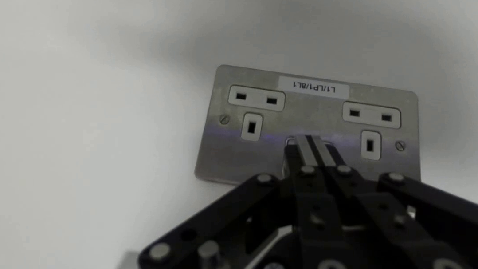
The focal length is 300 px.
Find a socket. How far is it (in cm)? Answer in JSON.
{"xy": [315, 109], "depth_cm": 21.4}
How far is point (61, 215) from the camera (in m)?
0.190
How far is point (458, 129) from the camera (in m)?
0.210
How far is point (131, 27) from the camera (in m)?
0.240
